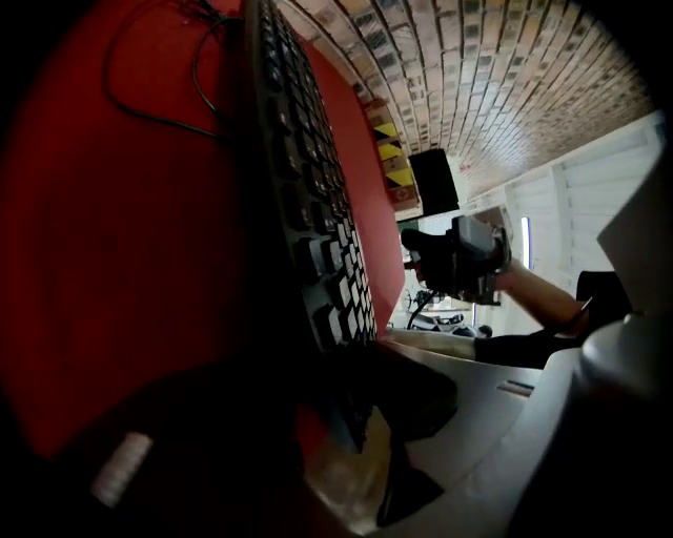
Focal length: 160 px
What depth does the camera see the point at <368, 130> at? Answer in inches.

Estimated at 14.0 in.

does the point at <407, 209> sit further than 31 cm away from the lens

yep

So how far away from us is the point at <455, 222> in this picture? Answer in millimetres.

Depth: 142 mm.

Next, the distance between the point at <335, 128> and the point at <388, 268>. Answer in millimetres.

Approximately 266 mm.

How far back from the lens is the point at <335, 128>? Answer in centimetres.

19.2 cm.

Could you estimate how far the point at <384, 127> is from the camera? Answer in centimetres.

It's 39.3 cm away.

